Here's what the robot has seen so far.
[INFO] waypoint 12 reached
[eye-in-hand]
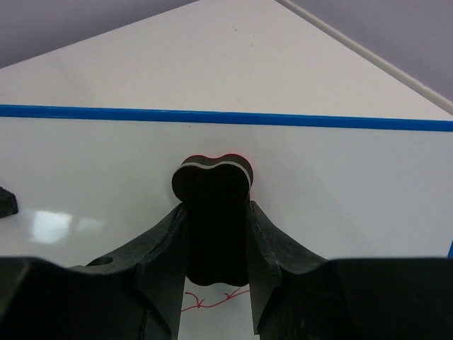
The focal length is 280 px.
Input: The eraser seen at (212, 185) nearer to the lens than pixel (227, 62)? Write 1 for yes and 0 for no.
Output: 1
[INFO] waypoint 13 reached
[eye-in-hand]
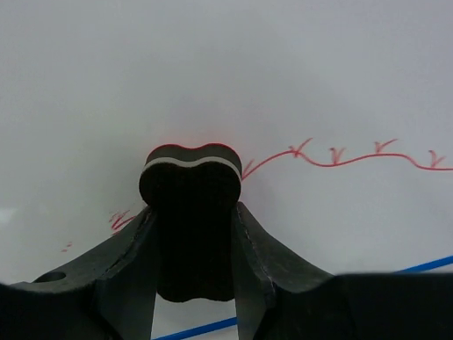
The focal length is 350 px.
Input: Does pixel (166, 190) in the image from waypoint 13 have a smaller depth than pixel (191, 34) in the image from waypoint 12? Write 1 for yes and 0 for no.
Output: 1
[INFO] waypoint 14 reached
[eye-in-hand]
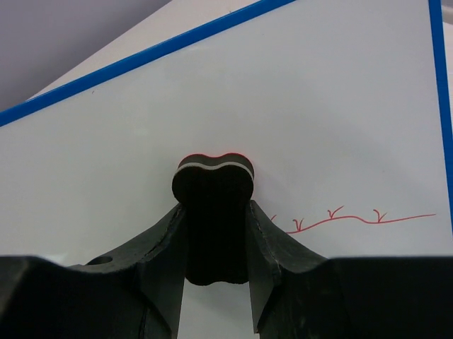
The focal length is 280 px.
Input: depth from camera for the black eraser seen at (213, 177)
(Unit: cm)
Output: approx. 12.9 centimeters
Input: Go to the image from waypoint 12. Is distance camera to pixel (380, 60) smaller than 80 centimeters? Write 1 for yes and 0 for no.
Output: 1
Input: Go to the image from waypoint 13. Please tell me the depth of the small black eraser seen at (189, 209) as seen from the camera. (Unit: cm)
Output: approx. 13.4 centimeters
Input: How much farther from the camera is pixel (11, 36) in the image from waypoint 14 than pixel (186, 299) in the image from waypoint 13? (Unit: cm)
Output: 27.8 centimeters
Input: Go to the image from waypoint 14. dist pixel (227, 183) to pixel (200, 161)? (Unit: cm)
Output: approx. 1.7 centimeters
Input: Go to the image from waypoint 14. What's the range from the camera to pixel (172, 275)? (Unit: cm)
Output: approx. 10.3 centimeters
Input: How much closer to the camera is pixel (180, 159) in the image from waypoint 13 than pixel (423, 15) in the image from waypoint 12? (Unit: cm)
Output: 28.7 centimeters
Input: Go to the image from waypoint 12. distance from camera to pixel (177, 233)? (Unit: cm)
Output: approx. 11.1 centimeters
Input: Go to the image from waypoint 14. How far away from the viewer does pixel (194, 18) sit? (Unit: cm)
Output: approx. 46.3 centimeters
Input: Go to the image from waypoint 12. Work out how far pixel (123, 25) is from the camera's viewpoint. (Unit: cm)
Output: approx. 54.3 centimeters
